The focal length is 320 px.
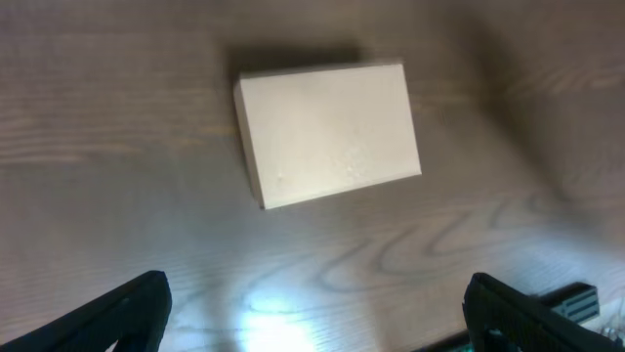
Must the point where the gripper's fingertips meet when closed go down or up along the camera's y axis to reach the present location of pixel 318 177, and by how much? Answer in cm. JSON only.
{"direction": "up", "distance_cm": 3.3}

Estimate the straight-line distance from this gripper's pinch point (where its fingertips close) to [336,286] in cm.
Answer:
39.1

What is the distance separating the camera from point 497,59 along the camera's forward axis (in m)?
0.551

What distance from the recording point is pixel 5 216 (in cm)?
34.2

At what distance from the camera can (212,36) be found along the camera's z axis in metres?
0.407

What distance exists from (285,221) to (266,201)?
117 mm

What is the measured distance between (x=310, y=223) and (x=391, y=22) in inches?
13.00

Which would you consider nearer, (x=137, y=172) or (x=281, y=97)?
(x=281, y=97)

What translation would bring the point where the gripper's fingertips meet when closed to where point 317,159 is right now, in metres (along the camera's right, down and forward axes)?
(0.004, -0.052, 0.248)

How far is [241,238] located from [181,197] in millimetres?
93

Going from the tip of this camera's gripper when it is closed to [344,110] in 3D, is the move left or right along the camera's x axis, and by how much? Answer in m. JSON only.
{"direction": "right", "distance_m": 0.034}

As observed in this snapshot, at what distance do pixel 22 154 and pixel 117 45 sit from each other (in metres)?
0.161

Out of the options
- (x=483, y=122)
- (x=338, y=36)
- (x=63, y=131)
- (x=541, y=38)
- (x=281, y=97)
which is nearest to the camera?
(x=281, y=97)

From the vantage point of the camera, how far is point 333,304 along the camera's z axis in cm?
46.2

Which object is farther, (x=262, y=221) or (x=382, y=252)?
(x=382, y=252)

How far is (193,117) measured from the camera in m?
0.400

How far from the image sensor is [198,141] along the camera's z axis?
403 millimetres

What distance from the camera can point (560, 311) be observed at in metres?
0.576

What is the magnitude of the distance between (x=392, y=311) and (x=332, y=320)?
100 mm

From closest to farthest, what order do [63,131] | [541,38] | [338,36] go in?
[63,131] < [338,36] < [541,38]

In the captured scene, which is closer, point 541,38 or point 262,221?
point 262,221

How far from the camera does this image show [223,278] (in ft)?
1.357

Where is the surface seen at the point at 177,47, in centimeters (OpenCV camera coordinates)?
(-17.2, -16.1, 39.4)

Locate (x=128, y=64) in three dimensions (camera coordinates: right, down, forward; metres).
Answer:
(-0.224, -0.135, 0.377)

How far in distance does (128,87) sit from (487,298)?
422 mm

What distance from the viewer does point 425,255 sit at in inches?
20.08

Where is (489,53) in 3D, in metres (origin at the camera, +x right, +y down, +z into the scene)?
(0.304, -0.214, 0.546)
